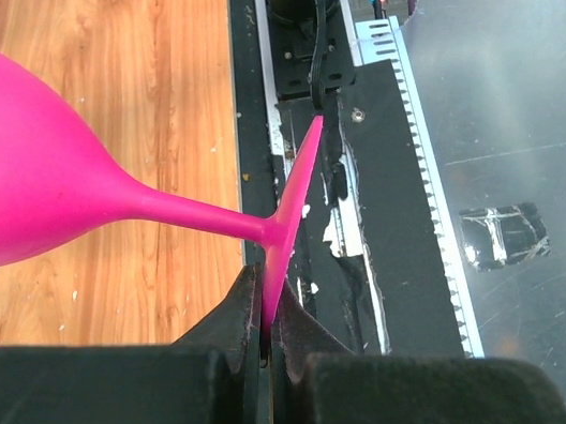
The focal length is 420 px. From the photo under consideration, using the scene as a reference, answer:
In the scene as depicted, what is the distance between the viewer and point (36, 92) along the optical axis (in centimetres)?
11.8

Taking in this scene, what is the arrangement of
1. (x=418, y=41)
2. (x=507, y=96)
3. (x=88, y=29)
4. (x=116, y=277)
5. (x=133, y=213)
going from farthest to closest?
(x=88, y=29)
(x=418, y=41)
(x=507, y=96)
(x=116, y=277)
(x=133, y=213)

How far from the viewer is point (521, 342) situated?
0.283m

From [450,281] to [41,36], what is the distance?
0.456m

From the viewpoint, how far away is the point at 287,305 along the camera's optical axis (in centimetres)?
10.5

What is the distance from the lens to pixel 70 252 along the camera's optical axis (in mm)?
337

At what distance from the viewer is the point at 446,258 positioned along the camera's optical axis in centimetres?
30.7

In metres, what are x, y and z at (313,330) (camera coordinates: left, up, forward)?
(-0.006, -0.026, 0.090)

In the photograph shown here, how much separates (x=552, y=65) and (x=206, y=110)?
296mm

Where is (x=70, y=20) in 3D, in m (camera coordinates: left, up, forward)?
(0.223, 0.200, 0.433)

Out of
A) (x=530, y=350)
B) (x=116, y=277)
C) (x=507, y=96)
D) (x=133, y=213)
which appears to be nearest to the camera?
(x=133, y=213)

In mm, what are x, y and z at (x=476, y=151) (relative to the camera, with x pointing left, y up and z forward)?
(-152, 48, 336)

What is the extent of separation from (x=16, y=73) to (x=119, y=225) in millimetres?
238

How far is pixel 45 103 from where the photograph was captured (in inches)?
4.65

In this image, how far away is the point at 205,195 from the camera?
0.345 metres

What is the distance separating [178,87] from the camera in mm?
388

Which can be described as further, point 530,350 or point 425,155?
point 425,155

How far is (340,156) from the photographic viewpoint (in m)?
0.346

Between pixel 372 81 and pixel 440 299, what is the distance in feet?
0.624

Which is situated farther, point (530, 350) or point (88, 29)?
point (88, 29)

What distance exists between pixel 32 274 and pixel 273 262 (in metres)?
0.298

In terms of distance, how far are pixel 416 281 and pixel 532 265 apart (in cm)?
8.2

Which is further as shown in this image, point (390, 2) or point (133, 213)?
point (390, 2)
